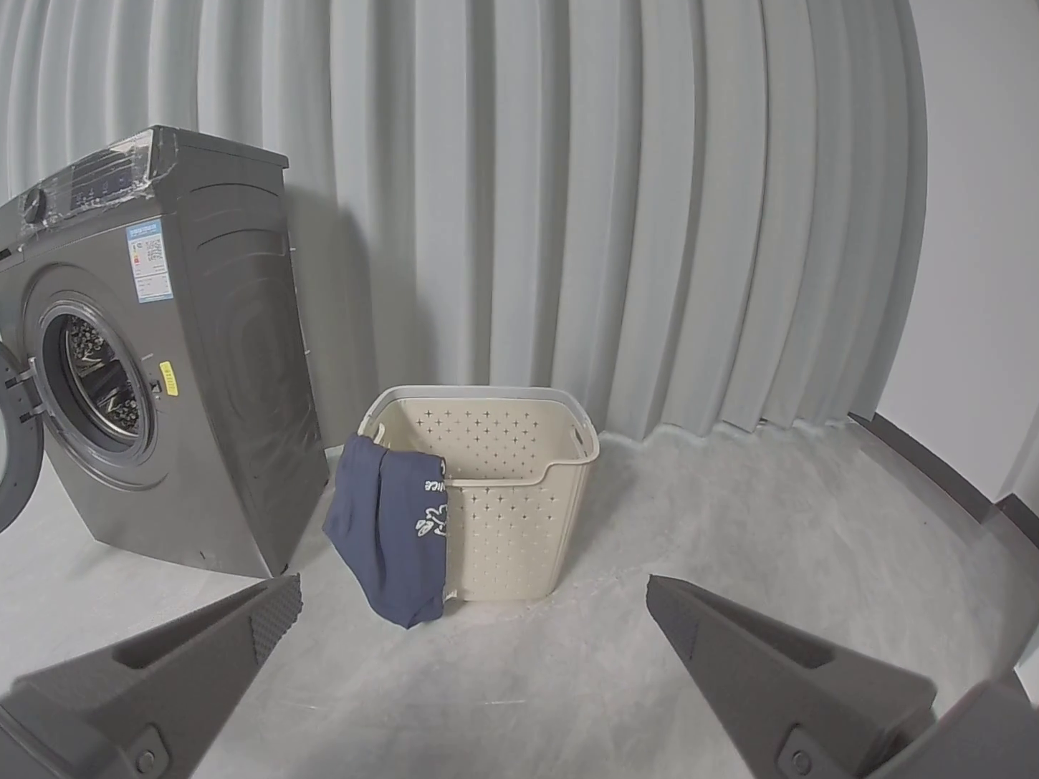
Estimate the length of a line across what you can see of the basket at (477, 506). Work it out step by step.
Physical size ≈ 42.3 cm
Edges: (476, 599), (479, 387)
Apparent size = √((479 − 476)² + (599 − 387)²) = 212 px
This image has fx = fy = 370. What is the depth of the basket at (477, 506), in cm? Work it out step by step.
Distance from the camera = focal length × physical size ÷ apparent size = 370 × 42.3 ÷ 212 = 73.8 cm
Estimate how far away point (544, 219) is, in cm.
87.4
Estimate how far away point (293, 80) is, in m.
0.698
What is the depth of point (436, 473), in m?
0.512
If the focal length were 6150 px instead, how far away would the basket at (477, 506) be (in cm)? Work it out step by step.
Distance from the camera = focal length × physical size ÷ apparent size = 6150 × 42.3 ÷ 212 = 1227.1 cm
